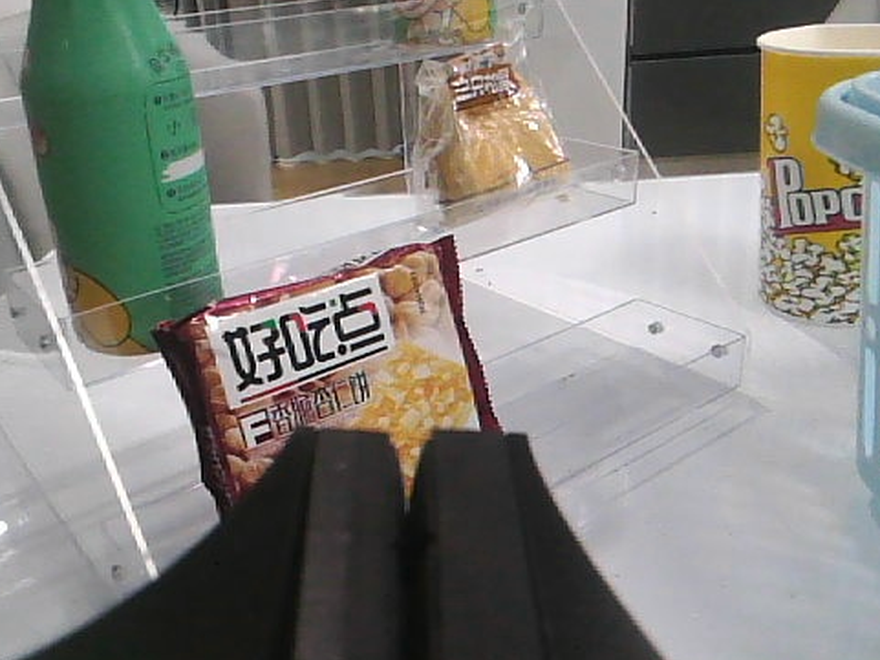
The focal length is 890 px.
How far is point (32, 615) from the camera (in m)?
0.385
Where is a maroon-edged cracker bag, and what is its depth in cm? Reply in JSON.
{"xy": [328, 368], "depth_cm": 37.1}
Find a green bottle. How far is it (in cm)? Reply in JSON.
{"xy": [119, 132], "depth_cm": 34.7}
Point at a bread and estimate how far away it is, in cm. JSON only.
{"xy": [493, 132], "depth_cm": 48.7}
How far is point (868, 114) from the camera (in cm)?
32.8
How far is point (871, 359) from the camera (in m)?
0.387
